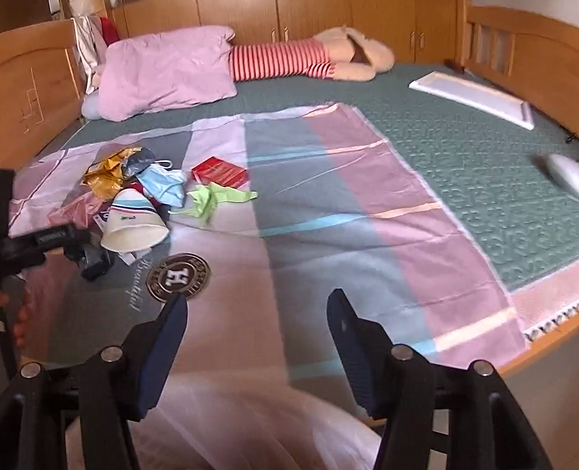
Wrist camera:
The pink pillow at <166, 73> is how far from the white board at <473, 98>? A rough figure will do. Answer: 1114 mm
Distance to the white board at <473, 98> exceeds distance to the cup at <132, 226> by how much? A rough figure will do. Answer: 536 mm
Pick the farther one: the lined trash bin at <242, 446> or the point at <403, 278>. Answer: The point at <403, 278>
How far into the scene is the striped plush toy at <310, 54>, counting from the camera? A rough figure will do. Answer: 975 mm
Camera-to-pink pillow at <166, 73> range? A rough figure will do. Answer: 808 mm
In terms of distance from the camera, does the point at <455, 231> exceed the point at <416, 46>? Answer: No
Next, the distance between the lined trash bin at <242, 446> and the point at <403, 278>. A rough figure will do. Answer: 247 mm
